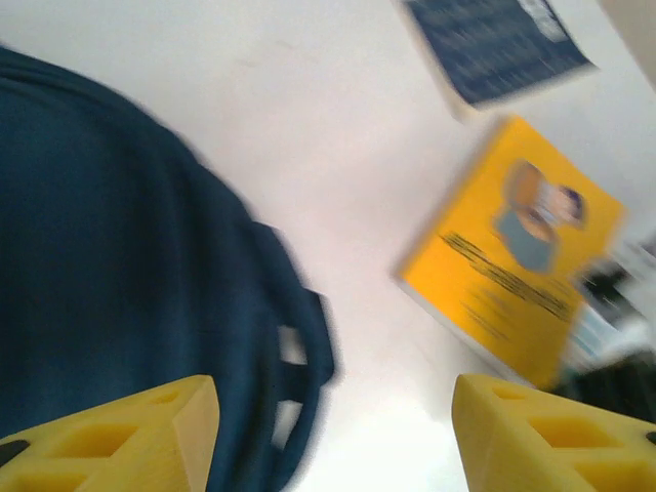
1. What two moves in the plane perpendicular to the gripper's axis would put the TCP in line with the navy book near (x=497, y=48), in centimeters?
It's 16.4 centimeters to the right and 7.6 centimeters up in the gripper's frame.
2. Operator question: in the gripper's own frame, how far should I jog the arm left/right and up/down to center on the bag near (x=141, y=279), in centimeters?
To line the gripper up with the bag near (x=141, y=279) in its own frame, it should move 10.1 centimeters to the left and 3.6 centimeters down.
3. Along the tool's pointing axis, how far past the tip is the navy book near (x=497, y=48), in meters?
I'd say 0.374 meters.
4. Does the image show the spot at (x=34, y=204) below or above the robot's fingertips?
In the image, the spot at (x=34, y=204) is above the robot's fingertips.
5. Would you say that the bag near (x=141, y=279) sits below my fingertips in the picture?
No.
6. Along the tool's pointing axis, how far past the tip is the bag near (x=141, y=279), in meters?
Looks like 0.114 meters.
